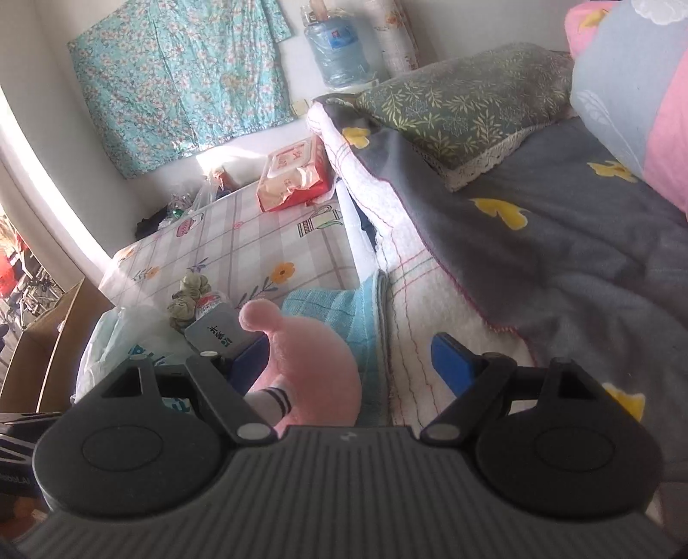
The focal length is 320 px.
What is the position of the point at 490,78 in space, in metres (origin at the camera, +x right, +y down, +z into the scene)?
(0.235, -0.302, 0.433)

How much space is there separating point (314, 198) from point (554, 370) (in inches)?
18.41

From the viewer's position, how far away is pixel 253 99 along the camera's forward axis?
1655 mm

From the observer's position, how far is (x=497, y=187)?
1.057 feet

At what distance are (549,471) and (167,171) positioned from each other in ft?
7.304

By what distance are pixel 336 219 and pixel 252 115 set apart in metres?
1.593

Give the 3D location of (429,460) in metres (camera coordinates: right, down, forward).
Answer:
(0.014, 0.034, 0.047)

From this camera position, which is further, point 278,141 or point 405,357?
point 278,141

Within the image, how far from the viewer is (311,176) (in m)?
0.485

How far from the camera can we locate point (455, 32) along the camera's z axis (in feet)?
4.977

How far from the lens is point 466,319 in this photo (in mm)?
214

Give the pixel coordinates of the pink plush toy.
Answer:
(314, 365)

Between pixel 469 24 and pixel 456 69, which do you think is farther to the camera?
pixel 469 24

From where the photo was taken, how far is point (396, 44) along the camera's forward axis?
4.732 ft

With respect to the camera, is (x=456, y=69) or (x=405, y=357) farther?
(x=456, y=69)

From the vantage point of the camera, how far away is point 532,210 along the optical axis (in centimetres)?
27.7

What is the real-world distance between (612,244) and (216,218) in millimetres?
643

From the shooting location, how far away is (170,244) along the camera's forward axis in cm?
61.7
